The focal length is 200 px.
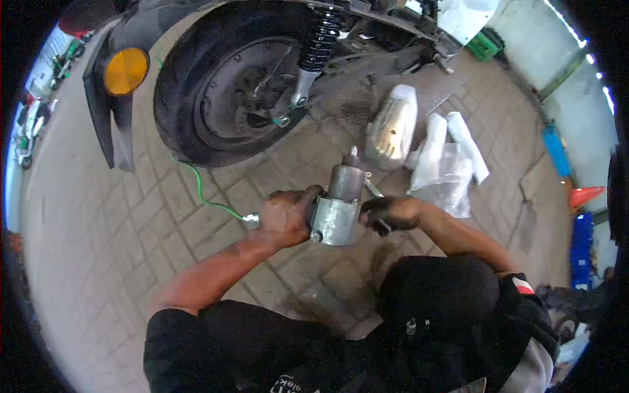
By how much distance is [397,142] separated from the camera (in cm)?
65.5

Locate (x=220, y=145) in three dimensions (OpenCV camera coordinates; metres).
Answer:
(-0.234, -0.119, 0.444)

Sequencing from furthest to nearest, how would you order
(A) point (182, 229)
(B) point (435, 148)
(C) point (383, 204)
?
(B) point (435, 148) → (A) point (182, 229) → (C) point (383, 204)

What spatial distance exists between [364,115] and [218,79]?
596mm

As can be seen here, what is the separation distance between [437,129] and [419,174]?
22.8 centimetres

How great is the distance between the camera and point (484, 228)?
2.228 feet

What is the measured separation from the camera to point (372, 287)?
0.586 m

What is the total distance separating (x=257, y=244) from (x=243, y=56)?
13.38 inches

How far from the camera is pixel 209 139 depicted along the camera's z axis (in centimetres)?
40.1

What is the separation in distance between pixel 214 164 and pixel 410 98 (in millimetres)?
811

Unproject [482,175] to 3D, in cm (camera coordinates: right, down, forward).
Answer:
(77.0, -8.6, 69.4)

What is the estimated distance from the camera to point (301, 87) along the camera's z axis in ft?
1.088

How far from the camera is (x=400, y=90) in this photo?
0.753 metres

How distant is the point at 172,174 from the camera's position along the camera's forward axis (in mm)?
650

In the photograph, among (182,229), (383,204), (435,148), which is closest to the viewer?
(383,204)

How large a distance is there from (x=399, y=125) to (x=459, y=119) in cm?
38.6

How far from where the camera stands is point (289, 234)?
13.22 inches

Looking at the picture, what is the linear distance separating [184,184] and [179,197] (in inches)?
1.99

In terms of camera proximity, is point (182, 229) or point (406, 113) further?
point (406, 113)

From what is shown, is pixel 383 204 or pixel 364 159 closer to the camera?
pixel 383 204

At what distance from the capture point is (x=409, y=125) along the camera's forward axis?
27.47 inches

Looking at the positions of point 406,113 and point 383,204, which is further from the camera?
point 406,113

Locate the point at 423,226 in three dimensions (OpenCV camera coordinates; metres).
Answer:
(0.212, 0.062, 0.352)
